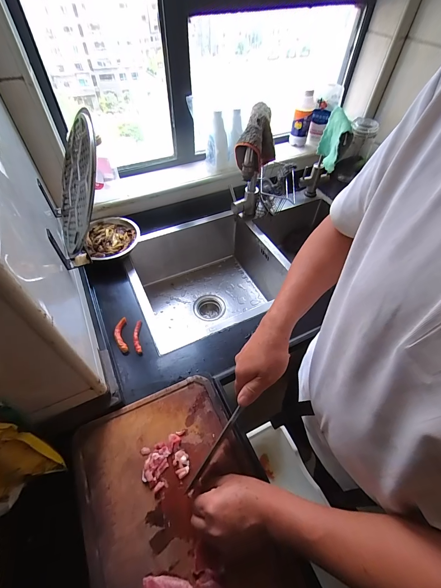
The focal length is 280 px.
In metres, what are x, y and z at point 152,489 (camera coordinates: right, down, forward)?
(-0.112, 0.321, 0.458)

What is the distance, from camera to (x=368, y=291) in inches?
11.02

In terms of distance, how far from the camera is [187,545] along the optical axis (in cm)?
41.9

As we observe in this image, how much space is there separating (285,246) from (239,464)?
0.817 metres

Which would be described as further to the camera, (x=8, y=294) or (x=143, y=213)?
(x=143, y=213)

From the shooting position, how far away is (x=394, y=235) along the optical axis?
256 mm

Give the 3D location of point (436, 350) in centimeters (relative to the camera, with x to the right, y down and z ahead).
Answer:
(16.7, 4.3, 21.5)

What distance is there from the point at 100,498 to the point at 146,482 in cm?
7.4

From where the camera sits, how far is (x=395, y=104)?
940mm

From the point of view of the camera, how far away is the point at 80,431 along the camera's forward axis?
507 millimetres

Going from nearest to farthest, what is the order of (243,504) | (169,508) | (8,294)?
(8,294) < (243,504) < (169,508)

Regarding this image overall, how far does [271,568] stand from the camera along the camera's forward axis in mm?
398

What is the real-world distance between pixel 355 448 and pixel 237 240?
0.805 meters

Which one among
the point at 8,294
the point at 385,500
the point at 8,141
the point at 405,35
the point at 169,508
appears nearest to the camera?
the point at 8,294

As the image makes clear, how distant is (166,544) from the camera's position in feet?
1.376

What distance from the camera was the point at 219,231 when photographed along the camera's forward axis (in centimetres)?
97.1

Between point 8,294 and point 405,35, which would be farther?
point 405,35

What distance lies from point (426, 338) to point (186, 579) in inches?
18.04

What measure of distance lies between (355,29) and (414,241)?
41.27 inches

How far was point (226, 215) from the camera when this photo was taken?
0.940 m

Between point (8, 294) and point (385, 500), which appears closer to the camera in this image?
point (8, 294)

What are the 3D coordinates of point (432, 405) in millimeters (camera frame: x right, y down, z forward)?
(172, 91, 227)

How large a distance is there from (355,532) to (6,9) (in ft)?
3.274
